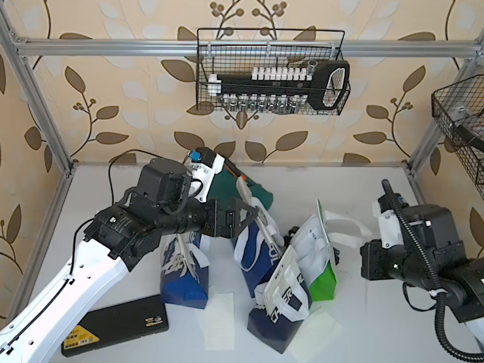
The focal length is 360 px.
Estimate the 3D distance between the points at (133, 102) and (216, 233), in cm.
64.2
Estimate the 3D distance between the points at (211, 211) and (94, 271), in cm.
21.4
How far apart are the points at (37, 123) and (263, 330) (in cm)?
87.8
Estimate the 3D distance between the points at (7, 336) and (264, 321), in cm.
47.5
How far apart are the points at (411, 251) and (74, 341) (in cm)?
73.1
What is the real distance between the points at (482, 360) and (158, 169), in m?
0.45
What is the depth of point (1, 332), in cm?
42.1
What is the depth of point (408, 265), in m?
0.56
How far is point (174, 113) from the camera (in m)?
1.11
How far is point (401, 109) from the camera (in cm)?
109.7
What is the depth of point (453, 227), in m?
0.51
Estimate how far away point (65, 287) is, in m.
0.45
